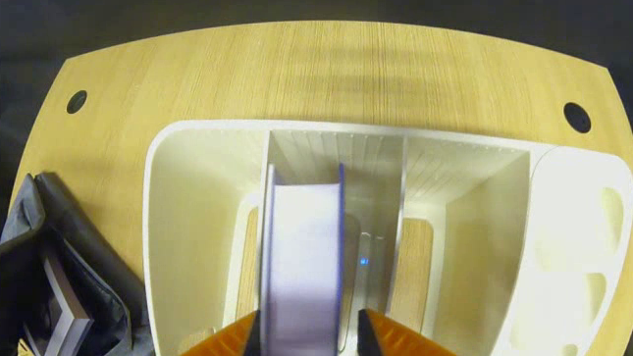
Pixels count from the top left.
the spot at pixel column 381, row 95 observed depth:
393 mm
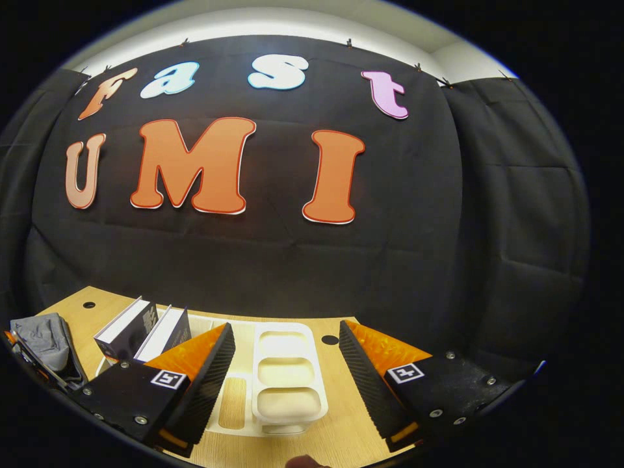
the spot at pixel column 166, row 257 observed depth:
519 mm
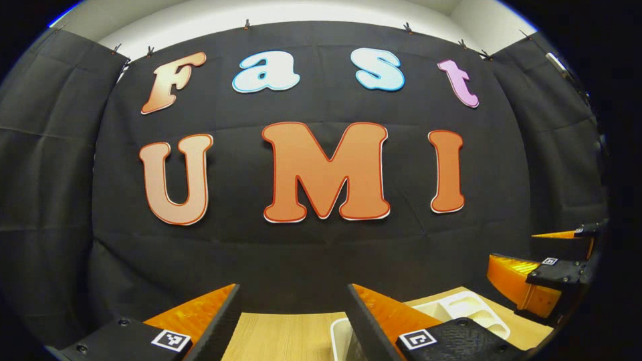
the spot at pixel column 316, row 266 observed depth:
630 mm
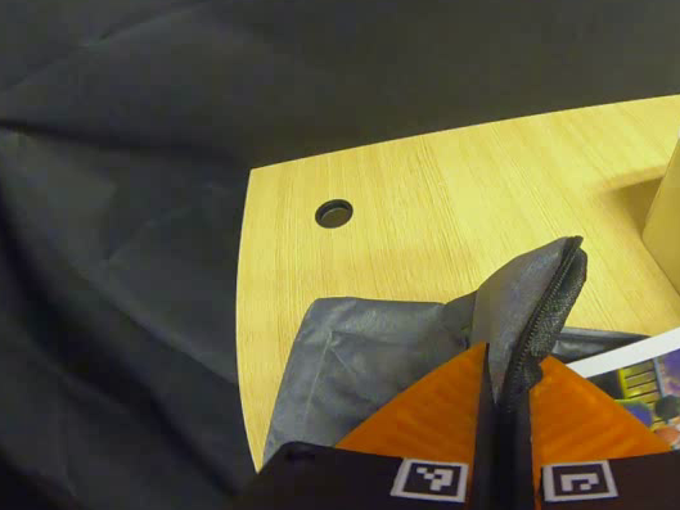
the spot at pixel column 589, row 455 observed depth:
72 mm
